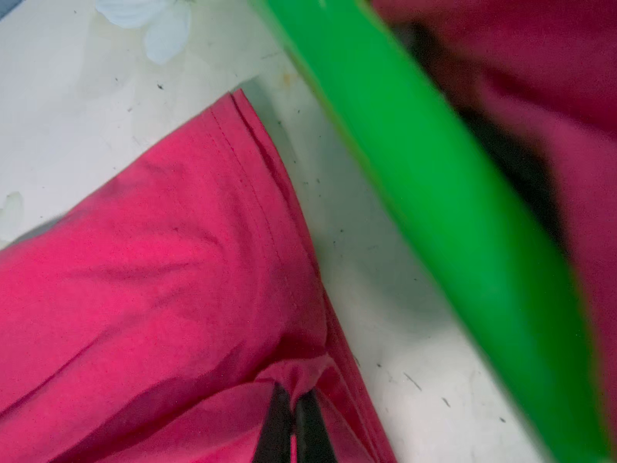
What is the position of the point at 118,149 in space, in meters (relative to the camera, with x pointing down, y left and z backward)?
(-0.050, 0.123, -0.160)

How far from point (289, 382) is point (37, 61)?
0.27 metres

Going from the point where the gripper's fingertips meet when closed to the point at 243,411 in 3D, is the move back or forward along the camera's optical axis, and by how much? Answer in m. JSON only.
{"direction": "forward", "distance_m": 0.025}

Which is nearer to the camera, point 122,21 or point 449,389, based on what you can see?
point 449,389

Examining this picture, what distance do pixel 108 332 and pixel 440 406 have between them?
0.556 ft

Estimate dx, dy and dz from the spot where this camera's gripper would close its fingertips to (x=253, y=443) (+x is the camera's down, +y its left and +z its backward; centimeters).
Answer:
(3.7, 1.7, -2.2)

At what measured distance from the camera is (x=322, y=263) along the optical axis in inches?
5.28

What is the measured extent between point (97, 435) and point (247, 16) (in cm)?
24.0

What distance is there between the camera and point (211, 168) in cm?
14.0

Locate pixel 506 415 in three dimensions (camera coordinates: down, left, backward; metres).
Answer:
(0.074, -0.084, -0.116)

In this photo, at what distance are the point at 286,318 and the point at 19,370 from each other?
158mm

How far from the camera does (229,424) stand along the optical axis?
11.6 centimetres

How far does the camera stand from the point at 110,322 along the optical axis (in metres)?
0.13

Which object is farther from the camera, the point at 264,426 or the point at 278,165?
the point at 278,165

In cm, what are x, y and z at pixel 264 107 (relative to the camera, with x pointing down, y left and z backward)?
(-6.7, 2.6, -15.3)

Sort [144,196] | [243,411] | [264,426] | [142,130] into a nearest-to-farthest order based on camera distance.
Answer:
[264,426]
[243,411]
[144,196]
[142,130]

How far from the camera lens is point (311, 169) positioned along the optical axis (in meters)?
0.14

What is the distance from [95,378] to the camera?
0.13 meters

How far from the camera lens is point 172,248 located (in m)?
0.13

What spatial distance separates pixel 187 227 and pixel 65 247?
74 millimetres

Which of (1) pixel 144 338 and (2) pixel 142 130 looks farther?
(2) pixel 142 130

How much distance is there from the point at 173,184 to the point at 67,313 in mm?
91

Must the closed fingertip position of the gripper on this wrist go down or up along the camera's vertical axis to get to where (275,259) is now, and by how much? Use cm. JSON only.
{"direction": "up", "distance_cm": 4.0}

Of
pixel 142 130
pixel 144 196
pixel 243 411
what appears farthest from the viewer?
pixel 142 130

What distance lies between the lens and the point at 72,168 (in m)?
0.16

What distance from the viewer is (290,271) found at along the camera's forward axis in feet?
0.42

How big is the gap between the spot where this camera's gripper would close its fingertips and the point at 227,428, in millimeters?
50
